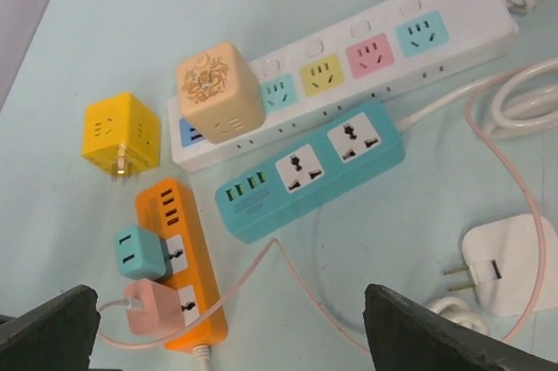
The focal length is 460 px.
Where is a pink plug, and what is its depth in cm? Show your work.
Pixel: (157, 321)
Endpoints: (149, 280), (158, 337)
Apparent size = sqrt((158 - 149)**2 + (337 - 280)**2) = 58 px
Physical size ~ 4.5 cm
Distance from the camera = focal length * physical size / apparent size = 460 * 4.5 / 58 = 35.7 cm
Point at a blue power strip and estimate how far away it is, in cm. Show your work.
Pixel: (351, 149)
Endpoints: (223, 223), (394, 125)
Apparent size = sqrt((394 - 223)**2 + (223 - 125)**2) = 197 px
Physical size ~ 15.7 cm
Distance from the camera = focal length * physical size / apparent size = 460 * 15.7 / 197 = 36.7 cm
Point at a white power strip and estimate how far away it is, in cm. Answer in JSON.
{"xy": [442, 29], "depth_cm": 35.8}
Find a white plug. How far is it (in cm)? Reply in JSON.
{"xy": [502, 241], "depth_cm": 31.0}
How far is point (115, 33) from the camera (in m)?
0.586
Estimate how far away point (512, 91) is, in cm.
31.4
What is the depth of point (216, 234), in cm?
43.2
